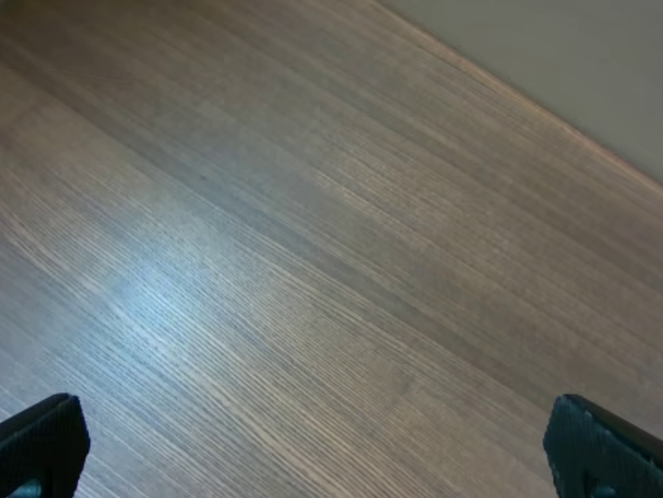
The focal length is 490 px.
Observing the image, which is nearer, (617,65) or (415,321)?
(415,321)

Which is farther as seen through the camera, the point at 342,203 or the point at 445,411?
the point at 342,203

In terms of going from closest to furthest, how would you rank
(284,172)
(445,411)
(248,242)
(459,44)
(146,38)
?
(445,411) < (248,242) < (284,172) < (146,38) < (459,44)

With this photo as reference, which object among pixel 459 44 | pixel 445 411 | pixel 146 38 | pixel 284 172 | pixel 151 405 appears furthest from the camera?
pixel 459 44

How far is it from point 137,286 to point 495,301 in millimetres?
268

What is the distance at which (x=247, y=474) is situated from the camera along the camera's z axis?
0.31m

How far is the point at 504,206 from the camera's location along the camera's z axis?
41.1 cm

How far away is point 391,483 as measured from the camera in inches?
12.69

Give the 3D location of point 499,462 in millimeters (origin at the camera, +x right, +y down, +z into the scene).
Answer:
(115, 146, 336)

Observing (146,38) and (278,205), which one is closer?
(278,205)

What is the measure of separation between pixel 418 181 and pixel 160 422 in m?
0.27

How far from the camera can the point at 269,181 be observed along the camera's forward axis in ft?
1.28

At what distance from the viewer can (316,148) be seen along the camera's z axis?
1.340 feet

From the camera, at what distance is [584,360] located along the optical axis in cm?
37.2

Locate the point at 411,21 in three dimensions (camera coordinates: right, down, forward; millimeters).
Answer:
(77, -221, 473)

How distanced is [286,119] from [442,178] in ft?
0.47

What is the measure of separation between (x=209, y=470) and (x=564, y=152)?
1.278 ft

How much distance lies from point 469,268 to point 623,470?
320 millimetres

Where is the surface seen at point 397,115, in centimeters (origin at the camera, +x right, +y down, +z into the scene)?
(5.8, -11.8, 43.2)

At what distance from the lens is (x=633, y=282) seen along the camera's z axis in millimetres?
402

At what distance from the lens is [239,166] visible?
0.39 m

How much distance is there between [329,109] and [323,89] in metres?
0.02

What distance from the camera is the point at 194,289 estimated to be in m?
0.35
